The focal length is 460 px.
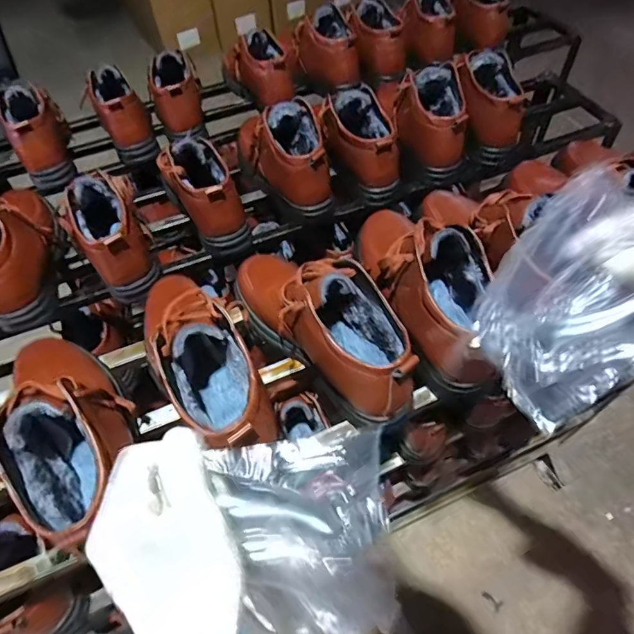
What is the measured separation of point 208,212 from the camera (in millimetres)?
704

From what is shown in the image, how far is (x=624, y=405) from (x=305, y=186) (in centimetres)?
165.1

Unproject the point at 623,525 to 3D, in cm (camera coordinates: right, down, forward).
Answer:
(100.9, 68.6, 151.9)

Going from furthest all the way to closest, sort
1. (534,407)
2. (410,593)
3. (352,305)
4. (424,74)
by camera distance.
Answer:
1. (410,593)
2. (424,74)
3. (352,305)
4. (534,407)

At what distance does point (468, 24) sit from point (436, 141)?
54.8 cm

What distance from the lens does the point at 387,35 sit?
1.020 metres

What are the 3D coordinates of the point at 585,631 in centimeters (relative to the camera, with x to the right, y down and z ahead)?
(78.1, 91.3, 134.1)

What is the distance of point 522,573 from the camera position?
1.433m

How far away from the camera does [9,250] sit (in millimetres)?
668

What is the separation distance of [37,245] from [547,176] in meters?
0.812

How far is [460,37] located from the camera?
3.863 ft

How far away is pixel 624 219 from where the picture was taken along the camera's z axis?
31.6cm

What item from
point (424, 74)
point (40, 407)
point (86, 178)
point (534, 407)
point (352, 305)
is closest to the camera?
point (534, 407)

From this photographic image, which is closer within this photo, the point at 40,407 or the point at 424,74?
the point at 40,407

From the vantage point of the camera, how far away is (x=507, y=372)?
374mm

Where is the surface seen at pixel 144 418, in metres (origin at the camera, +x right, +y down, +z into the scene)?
(-0.207, 0.122, 0.551)

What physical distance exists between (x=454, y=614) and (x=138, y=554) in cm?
141.8

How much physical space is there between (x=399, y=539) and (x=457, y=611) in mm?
247

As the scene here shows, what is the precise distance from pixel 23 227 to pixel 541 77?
1192 millimetres

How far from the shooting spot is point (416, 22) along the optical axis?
1.091 meters

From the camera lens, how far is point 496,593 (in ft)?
4.613

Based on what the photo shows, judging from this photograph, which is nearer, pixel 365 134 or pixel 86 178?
pixel 86 178

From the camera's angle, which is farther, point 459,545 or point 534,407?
point 459,545
